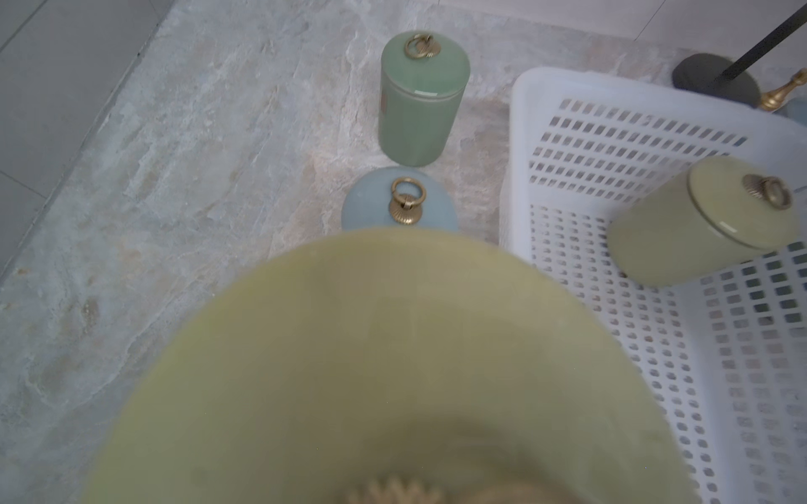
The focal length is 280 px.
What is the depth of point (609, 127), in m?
0.230
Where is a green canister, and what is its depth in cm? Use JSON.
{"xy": [424, 61], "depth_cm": 23.6}
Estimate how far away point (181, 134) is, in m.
0.296
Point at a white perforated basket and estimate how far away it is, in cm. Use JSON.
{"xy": [603, 133], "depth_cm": 23.4}
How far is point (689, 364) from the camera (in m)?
0.257
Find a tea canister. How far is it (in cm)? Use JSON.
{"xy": [721, 216], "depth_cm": 19.7}
